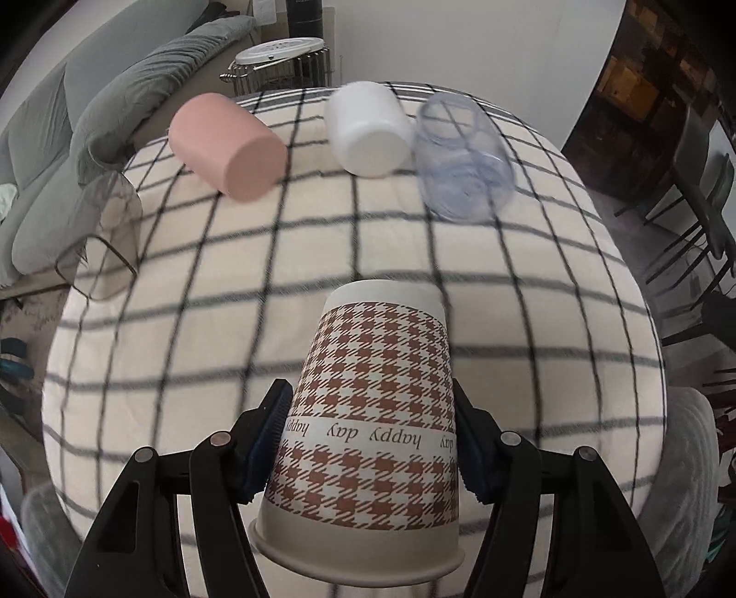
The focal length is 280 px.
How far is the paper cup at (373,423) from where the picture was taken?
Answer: 7.0 cm.
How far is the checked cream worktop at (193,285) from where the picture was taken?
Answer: 17.1 cm.
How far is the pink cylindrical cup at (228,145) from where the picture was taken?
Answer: 15.7 cm.
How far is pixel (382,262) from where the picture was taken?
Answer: 18.1 cm.
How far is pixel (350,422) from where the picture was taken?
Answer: 7.1 cm.
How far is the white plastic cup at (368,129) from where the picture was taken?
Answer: 16.7 cm.
